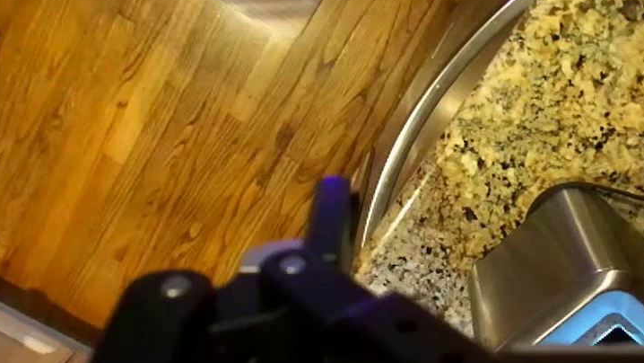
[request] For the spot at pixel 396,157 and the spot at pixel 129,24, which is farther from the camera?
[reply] the spot at pixel 129,24
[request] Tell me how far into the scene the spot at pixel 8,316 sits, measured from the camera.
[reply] 2.03 m
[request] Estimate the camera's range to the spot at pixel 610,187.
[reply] 0.71 m
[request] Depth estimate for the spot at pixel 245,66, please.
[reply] 1.74 m
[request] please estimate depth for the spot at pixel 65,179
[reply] 1.97 m
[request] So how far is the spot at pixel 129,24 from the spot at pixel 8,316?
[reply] 0.92 m
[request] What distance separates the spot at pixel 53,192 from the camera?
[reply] 1.99 m
